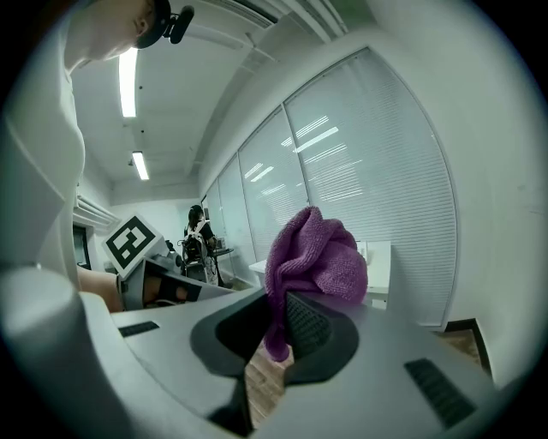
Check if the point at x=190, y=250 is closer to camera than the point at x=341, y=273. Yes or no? no
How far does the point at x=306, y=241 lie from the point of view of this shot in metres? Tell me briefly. Looks like 0.09 meters.
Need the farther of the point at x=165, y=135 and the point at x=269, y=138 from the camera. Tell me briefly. Probably the point at x=165, y=135.
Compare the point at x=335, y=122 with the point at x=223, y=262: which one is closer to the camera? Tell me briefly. The point at x=335, y=122 sits closer.
